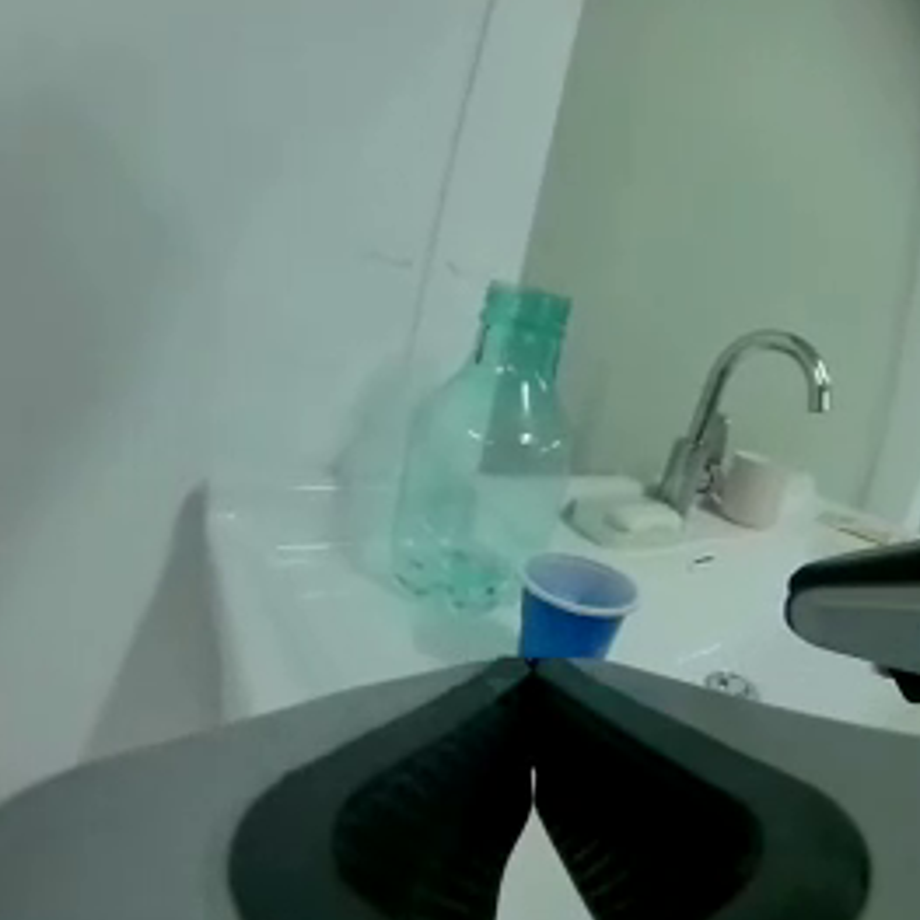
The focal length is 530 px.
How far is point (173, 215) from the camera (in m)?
0.336
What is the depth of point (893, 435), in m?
1.606
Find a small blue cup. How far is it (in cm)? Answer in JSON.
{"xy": [550, 627], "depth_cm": 28.4}
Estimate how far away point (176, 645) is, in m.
0.397
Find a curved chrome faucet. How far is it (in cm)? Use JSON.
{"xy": [701, 453], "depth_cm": 62.8}
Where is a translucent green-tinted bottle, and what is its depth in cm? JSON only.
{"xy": [491, 439], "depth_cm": 36.9}
